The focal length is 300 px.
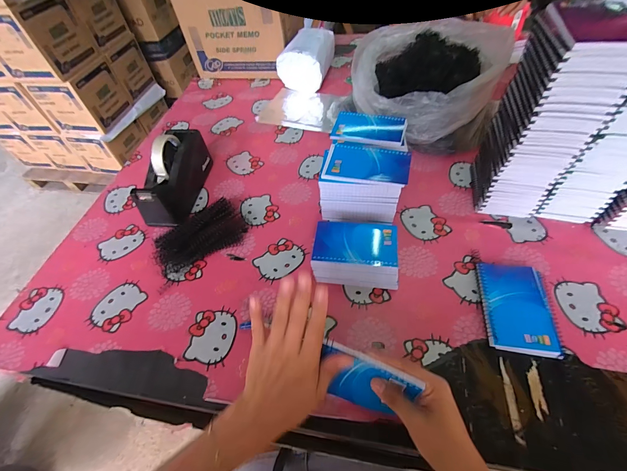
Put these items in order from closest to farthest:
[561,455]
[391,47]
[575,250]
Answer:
[561,455] → [575,250] → [391,47]

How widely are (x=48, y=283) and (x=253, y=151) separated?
47.9 cm

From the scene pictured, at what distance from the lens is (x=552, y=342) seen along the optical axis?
395 millimetres

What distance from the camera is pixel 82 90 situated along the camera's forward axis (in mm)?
1621

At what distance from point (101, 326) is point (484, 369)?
22.49 inches

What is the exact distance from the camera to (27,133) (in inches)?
75.86

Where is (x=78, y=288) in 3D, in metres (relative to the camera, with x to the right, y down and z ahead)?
(-0.415, 0.093, 0.522)

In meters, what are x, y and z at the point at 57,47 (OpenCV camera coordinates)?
(-1.292, -0.945, 1.492)

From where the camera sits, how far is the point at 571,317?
0.428 metres

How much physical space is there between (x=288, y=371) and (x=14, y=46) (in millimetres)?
2115

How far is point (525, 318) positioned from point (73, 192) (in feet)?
8.687

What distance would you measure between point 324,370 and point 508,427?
0.239 m

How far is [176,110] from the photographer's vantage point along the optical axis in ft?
2.910

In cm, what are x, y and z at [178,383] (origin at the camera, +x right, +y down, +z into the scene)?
(-18.7, 20.5, 41.1)

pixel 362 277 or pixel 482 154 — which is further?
pixel 482 154

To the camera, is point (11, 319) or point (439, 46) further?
point (439, 46)

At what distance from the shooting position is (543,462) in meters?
0.337

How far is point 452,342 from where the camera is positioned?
16.43 inches

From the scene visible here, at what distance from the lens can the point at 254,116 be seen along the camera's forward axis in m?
0.820

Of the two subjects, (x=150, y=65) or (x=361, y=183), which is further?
(x=150, y=65)

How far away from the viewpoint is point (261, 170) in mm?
681

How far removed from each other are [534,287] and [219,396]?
48.2cm

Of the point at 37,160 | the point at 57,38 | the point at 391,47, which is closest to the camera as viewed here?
the point at 391,47
